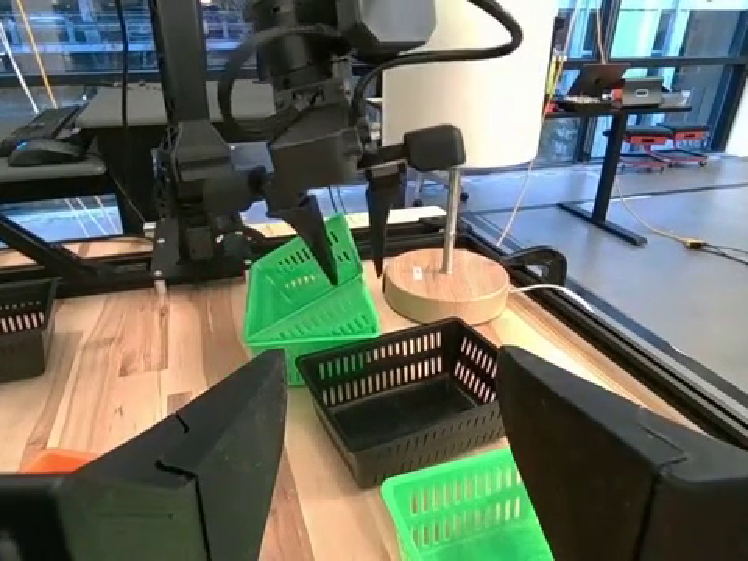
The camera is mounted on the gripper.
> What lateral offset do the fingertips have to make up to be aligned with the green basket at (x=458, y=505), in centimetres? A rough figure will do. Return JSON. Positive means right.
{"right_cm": 5}
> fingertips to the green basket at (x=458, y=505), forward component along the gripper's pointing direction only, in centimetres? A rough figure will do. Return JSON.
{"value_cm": 14}
